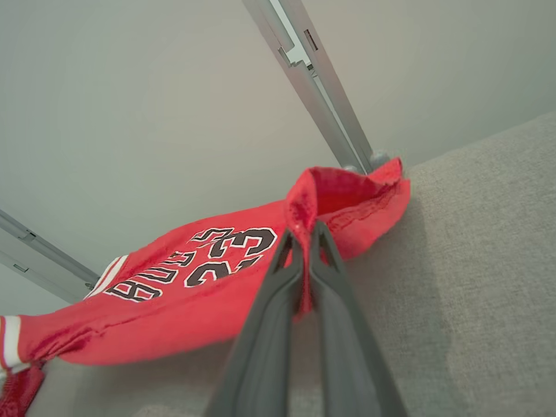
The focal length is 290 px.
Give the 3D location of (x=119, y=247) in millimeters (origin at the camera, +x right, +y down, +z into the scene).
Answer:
(-498, 124, 930)

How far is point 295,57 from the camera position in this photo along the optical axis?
495 mm

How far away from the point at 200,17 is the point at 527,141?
499 mm

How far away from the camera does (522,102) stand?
0.464m

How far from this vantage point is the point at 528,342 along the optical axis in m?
0.133

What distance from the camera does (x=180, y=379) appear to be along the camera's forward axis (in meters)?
0.255

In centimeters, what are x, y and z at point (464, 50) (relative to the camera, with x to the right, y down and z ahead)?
(30.1, -25.5, 43.4)

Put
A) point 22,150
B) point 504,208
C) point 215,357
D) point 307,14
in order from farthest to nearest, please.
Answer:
point 22,150 → point 307,14 → point 215,357 → point 504,208

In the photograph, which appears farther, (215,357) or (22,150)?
(22,150)

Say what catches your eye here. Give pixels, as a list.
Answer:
- garment [186,289]

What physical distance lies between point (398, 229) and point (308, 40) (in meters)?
0.386

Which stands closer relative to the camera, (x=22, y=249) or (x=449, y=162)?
(x=449, y=162)

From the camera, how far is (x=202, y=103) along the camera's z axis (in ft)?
1.883

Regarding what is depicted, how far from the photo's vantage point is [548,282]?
145 millimetres

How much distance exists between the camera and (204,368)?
0.248 meters

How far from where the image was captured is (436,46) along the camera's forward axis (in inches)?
17.27

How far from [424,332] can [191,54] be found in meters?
0.552

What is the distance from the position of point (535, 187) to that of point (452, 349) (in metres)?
0.135
